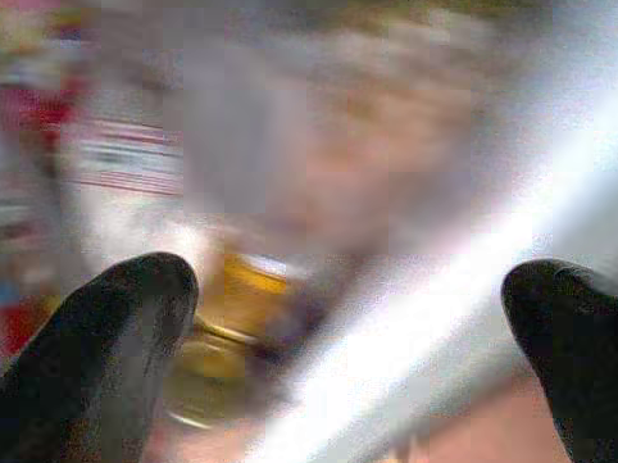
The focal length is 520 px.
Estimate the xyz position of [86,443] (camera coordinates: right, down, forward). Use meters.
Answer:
(-0.027, 0.025, 0.062)

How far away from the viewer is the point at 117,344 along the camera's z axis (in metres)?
0.07

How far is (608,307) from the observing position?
0.07 meters

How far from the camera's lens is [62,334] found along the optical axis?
66 mm

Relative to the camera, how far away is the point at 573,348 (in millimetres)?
81

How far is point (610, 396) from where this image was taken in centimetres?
7.3

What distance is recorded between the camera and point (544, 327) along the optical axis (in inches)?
3.49

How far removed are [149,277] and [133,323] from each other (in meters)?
0.01

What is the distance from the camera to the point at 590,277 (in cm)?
8.6

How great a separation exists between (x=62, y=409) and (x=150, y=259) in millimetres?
36

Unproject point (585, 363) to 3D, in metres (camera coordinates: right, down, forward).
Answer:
(0.041, 0.020, 0.078)

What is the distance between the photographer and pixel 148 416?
0.08 meters

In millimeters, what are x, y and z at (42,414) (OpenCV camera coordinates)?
(-30, 21, 58)

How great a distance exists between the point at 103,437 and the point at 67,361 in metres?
0.01

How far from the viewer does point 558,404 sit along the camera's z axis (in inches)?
3.25
